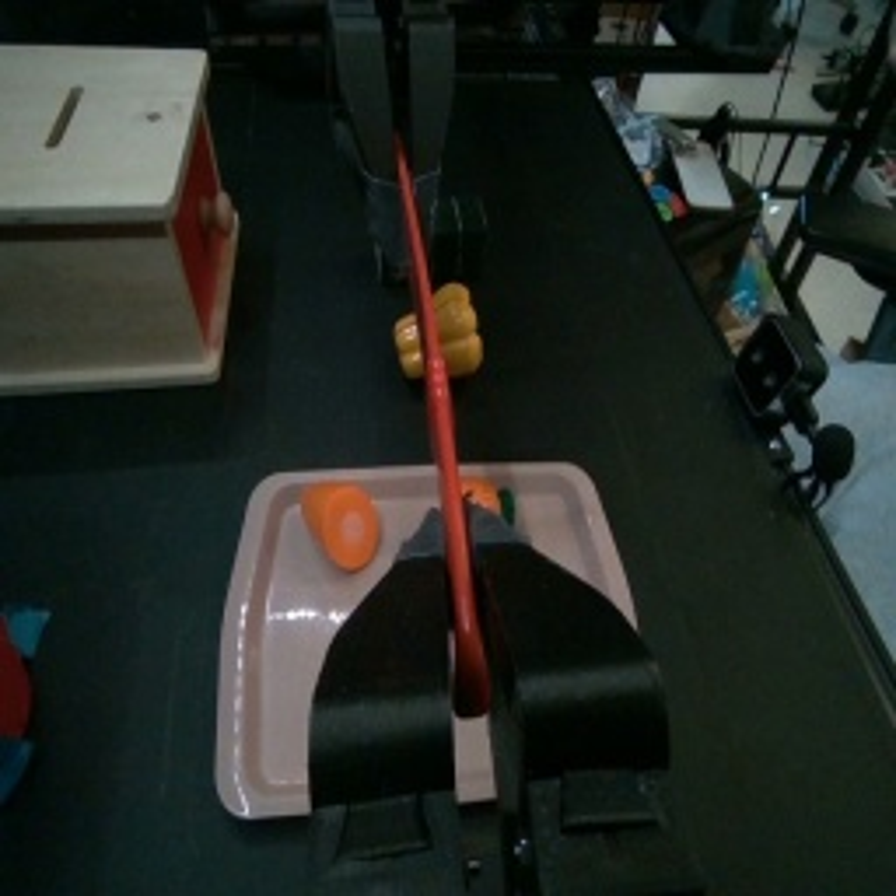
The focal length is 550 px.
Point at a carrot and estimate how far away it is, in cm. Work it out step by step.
Location: (344, 519)
Edge pixels: (315, 537), (374, 507)
Size in pixels = √((374 − 315)² + (537 − 507)²) = 66 px
Actual size ≈ 3.8 cm
Distance from the camera = focal length × actual size ÷ size in pixels = 550 × 3.8 ÷ 66 = 31.7 cm
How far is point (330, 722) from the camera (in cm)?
7.5
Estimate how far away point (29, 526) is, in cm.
33.1
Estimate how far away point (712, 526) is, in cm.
36.3
